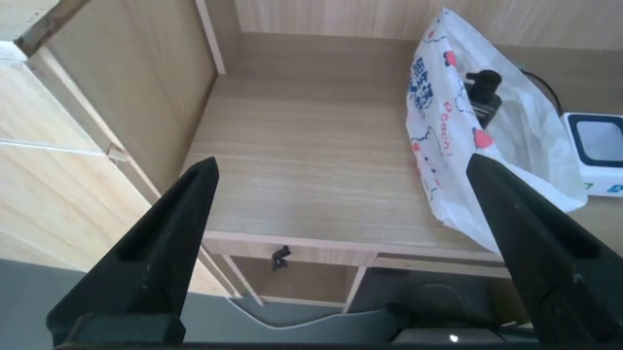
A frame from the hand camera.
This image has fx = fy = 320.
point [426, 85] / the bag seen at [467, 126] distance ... 111 mm
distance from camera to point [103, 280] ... 76 mm
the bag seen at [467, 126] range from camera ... 352 mm
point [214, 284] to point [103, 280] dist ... 787 mm
